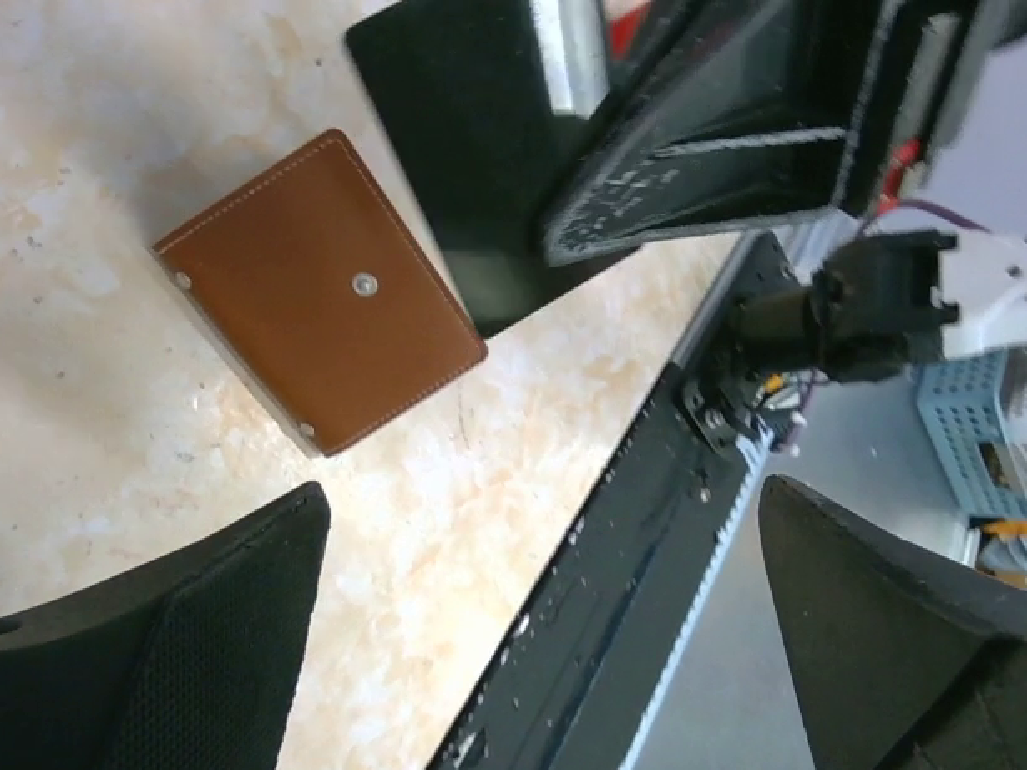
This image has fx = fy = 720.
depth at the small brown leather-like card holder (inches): 11
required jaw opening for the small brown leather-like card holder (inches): 3
